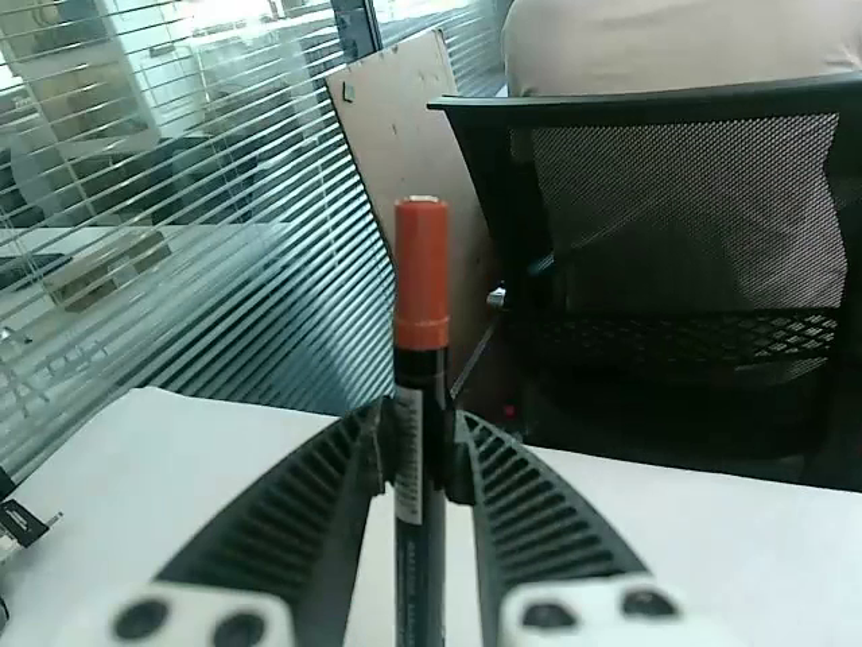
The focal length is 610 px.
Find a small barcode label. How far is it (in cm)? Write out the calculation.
Pixel: (408, 398)
Endpoints: (408, 388), (408, 522)
Size in the image = 522 - 388 = 134 px
Physical size ≈ 3.2 cm
Depth = focal length × physical size / size in the image = 610 × 3.2 / 134 = 14.6 cm
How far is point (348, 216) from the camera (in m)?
1.136
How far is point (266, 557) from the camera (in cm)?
8.7
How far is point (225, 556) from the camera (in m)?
0.087
